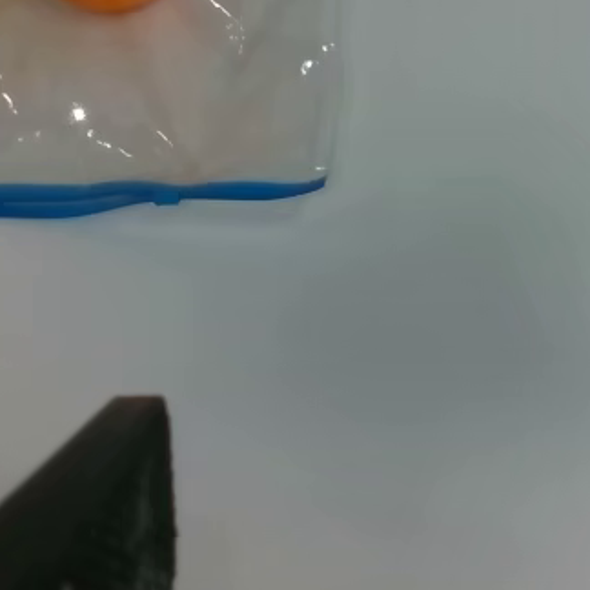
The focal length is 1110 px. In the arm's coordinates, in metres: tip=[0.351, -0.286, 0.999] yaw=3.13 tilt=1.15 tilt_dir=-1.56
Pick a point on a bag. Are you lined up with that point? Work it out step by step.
Bag: pixel (110, 88)
Going straight down, the gripper lands: below the image
Offset right in the image ≈ -0.127 m
Offset up in the image ≈ 0.332 m
Image right, in the arm's axes = (cos(yaw), sin(yaw)) = (cos(3.13), sin(3.13)) = (-1.000, 0.012)
Image up, in the arm's axes = (-sin(yaw), cos(yaw)) = (-0.012, -1.000)
Move = offset right · image right + offset up · image up = -0.127 · (-1.000, 0.012) + 0.332 · (-0.012, -1.000) = (0.123, -0.334) m
Target = tip + move = (0.351, -0.286) + (0.123, -0.334) = (0.474, -0.620) m
Length of the move = √(0.123² + (-0.334)²) = 0.356 m
Lined up (within 0.02 m)? 0.356 ≥ 0.02, so no
